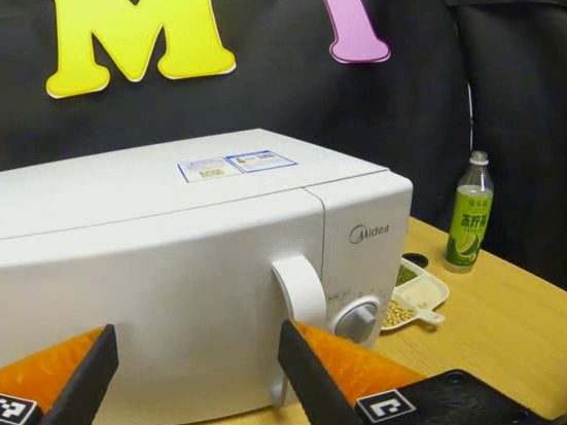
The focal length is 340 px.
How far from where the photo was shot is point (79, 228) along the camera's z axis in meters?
0.15

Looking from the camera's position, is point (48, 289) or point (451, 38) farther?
point (451, 38)

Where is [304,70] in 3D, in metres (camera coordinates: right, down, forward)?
(0.056, -0.329, 0.627)

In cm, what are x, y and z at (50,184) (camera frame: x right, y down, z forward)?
(-19.6, -2.5, 22.9)

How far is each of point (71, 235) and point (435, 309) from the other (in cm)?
46.4

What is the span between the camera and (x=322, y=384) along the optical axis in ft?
0.32

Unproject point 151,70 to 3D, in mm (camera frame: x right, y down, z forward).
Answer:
(-227, -293, 507)

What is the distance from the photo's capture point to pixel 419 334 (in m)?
0.39

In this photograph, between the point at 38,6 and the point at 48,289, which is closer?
the point at 48,289

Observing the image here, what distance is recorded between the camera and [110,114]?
0.49 metres

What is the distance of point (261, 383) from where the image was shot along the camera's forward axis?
0.796ft

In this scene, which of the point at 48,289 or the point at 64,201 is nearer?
the point at 48,289

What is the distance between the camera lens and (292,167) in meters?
0.25

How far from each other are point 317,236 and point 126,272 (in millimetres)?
109

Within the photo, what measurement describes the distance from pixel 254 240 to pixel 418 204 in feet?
2.65

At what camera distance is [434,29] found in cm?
73.2

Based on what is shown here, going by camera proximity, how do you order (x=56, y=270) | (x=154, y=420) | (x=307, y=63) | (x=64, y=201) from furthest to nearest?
(x=307, y=63), (x=154, y=420), (x=64, y=201), (x=56, y=270)

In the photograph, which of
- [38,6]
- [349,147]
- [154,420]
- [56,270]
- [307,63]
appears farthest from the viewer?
[349,147]

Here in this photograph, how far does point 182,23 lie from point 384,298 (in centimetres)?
60.4

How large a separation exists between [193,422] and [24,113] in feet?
1.90

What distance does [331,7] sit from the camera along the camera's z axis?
0.60 metres

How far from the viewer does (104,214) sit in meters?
0.17

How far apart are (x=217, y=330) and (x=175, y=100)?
0.50 m
